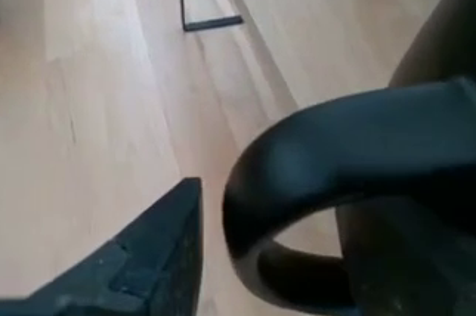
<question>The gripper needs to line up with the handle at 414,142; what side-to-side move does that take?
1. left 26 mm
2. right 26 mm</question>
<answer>2</answer>
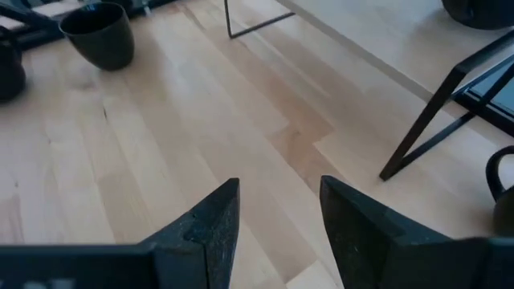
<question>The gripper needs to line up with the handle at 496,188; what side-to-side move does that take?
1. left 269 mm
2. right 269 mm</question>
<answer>2</answer>
